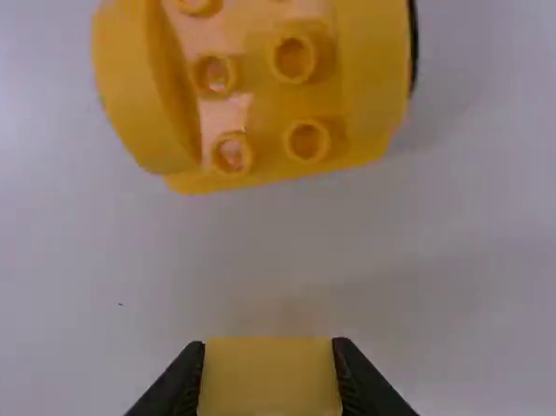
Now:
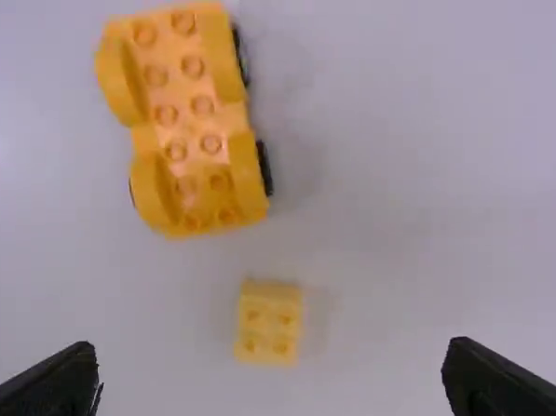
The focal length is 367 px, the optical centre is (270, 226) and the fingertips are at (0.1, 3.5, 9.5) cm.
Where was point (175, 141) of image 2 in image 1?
out of view
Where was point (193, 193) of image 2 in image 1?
[238, 90]
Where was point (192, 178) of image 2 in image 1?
[238, 55]
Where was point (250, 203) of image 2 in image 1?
[369, 107]
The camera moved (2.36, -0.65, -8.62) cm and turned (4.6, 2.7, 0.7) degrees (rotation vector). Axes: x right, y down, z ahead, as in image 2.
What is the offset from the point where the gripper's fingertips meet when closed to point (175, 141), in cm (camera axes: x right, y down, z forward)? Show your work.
Same point in image 1: out of view, so can't triangulate
Depth ≈ 15.1 cm
Right of the camera = (x - centre x) · depth / focal length = (175 - 270) · 15.1 / 367 = -3.9 cm
Down from the camera = (y - centre y) · depth / focal length = (141 - 226) · 15.1 / 367 = -3.5 cm
From the fingertips = (right, down, depth) - fingertips = (-3.9, -3.5, 15.1) - (0.1, 3.5, 9.5) = (-4.0, -7.0, 5.6) cm
Is that point where the fingertips would close? no
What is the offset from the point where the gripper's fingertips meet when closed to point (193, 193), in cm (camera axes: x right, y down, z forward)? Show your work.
Same point in image 1: (238, 90)
Lens distortion: small
With the camera's turn undone = (238, 90) rotated by (-4.6, -2.7, -0.7) degrees = (220, 122)
Shift in y = 122 - 193 = -71 px
Pixels from centre = 122 - 226 = -104 px
Depth = (focal length · move down - pixels from centre · move ahead) / shift = (367 · (-0.65) - (-104) · (-8.62)) / (-71) = (-238.55 - 896.48) / (-71) = -1135.03 / (-71) = 16.0 cm
Right of the camera = (x - centre x) · depth / focal length = (193 - 270) · 16.0 / 367 = -3.4 cm
Down from the camera = (y - centre y) · depth / focal length = (193 - 226) · 16.0 / 367 = -1.4 cm
From the fingertips = (right, down, depth) - fingertips = (-3.4, -1.4, 16.0) - (0.1, 3.5, 9.5) = (-3.5, -4.9, 6.5) cm
Is that point where the fingertips would close? no
